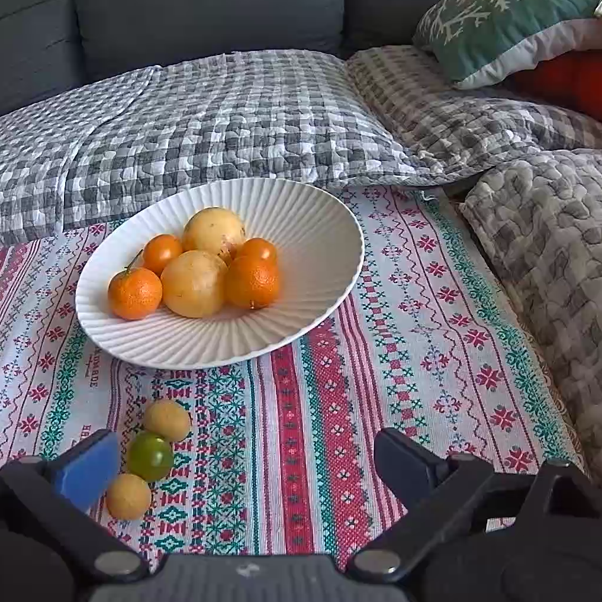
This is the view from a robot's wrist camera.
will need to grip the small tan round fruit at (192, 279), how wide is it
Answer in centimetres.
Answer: 4 cm.
